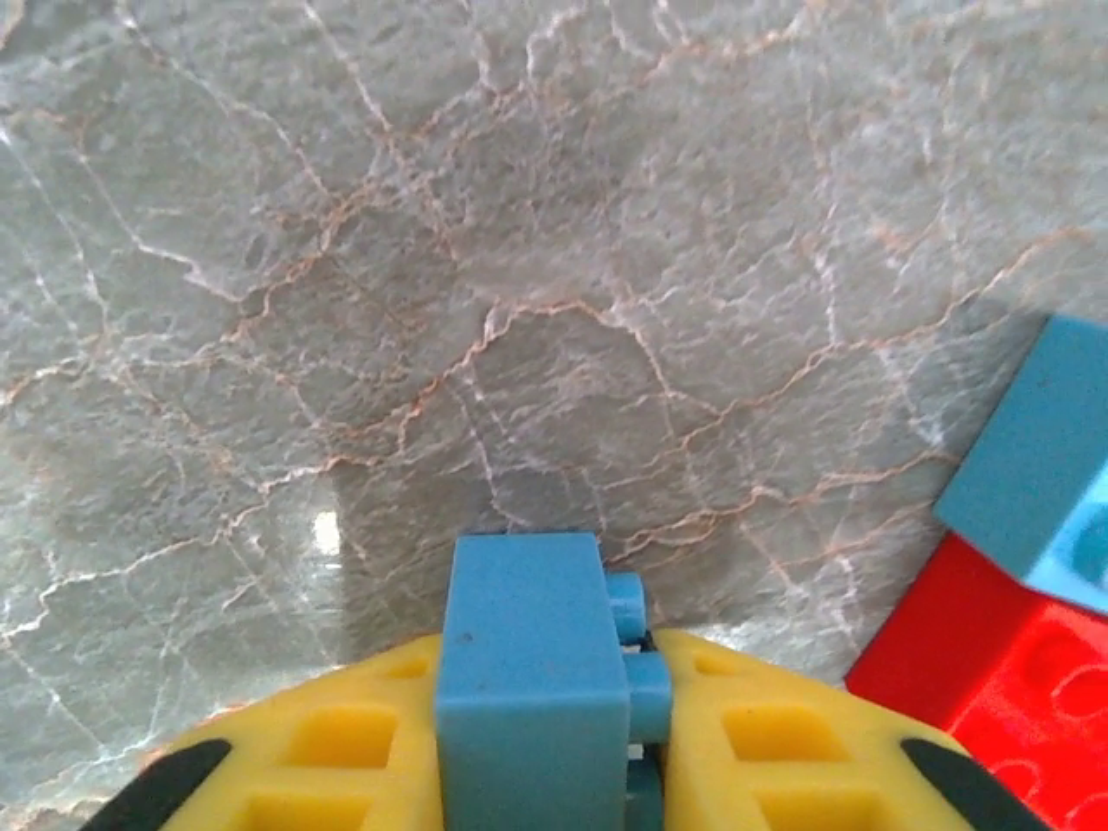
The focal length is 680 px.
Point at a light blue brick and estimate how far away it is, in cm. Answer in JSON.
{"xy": [528, 676], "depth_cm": 6.8}
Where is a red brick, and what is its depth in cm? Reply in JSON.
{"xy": [987, 667], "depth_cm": 8.8}
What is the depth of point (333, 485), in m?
0.090
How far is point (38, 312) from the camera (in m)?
0.079
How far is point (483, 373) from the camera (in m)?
0.086
